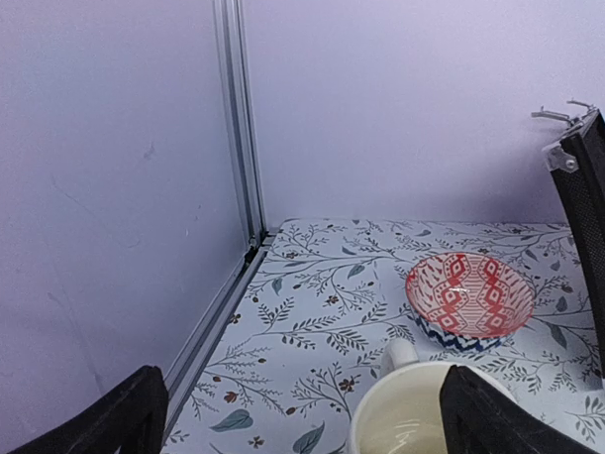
Question: How far is the surface at (x=246, y=121) from the surface at (x=14, y=132), in cm?
Answer: 34.6 centimetres

Question: Determine whether the surface at (x=14, y=132) is positioned farther from the camera than the surface at (x=130, y=387). Return a boolean.
Answer: True

Question: Is it more than 60 centimetres from the camera to the surface at (x=84, y=226)? Return a boolean.
Answer: False

Question: Do you think the surface at (x=246, y=121) or the surface at (x=341, y=361) is closer to the camera?
Answer: The surface at (x=341, y=361)

Question: depth of the surface at (x=528, y=13)
(in cm)
Answer: 32.6 centimetres

Question: Say the depth of the surface at (x=551, y=406). (in cm)
Answer: 19.7 centimetres

